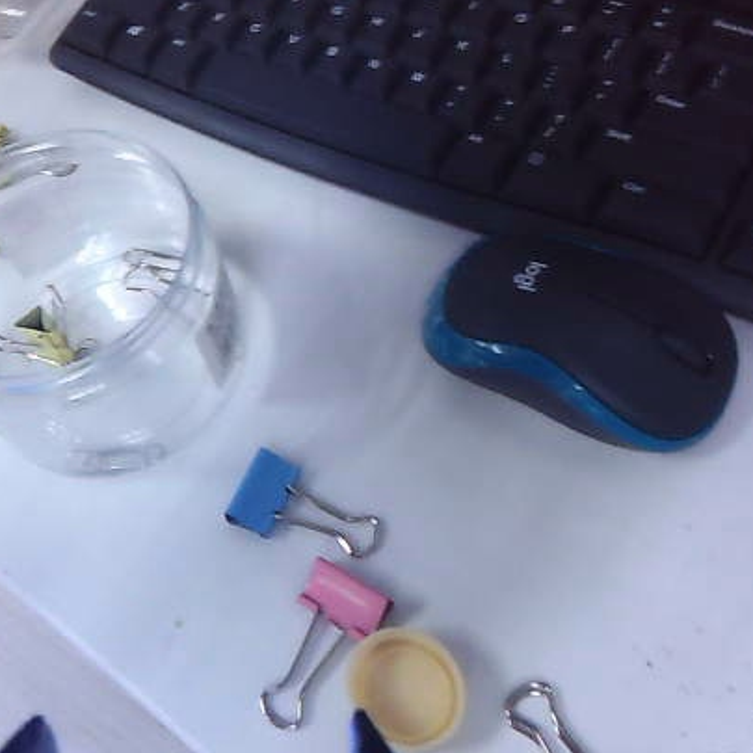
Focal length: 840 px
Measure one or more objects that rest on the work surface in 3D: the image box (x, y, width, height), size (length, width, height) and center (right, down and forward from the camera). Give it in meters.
- black computer mouse: [424, 236, 312, 214]; [0.091, 0.053, 0.037]; [0.063, -0.010, 0.278] m

